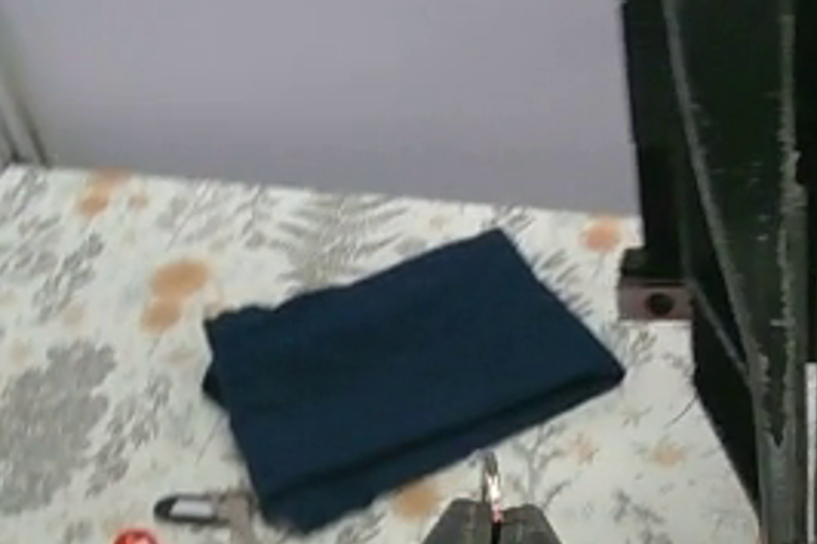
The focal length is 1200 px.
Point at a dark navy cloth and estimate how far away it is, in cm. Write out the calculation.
Position in the image: (367, 385)
Opposite edges: (234, 437), (550, 294)
Size in the image = √((550 - 234)² + (437 - 294)²) = 347 px
Physical size ≈ 21.6 cm
Distance from the camera = focal length × physical size / size in the image = 1200 × 21.6 / 347 = 74.7 cm
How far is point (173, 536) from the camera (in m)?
0.677
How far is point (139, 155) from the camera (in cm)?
101.5
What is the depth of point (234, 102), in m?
0.950
